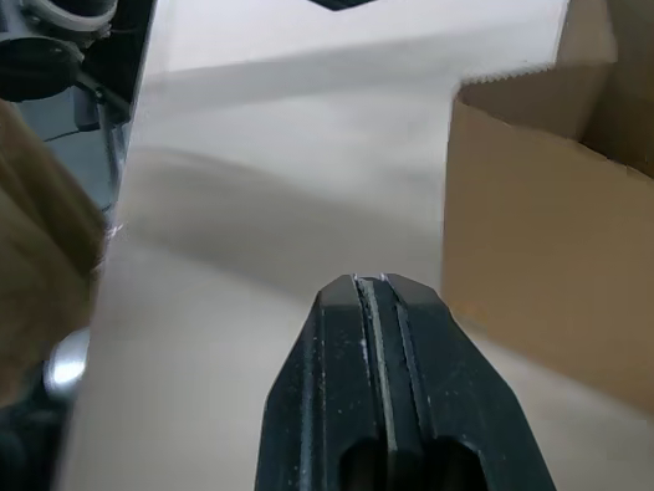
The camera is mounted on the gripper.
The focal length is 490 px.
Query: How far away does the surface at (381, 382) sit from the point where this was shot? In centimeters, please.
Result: 6 cm
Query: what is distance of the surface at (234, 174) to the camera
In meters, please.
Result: 0.32 m
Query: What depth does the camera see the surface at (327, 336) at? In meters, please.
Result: 0.07 m
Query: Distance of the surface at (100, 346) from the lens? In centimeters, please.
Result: 26 cm
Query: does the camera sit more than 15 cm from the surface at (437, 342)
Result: no
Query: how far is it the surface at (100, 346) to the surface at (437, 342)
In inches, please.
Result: 9 in
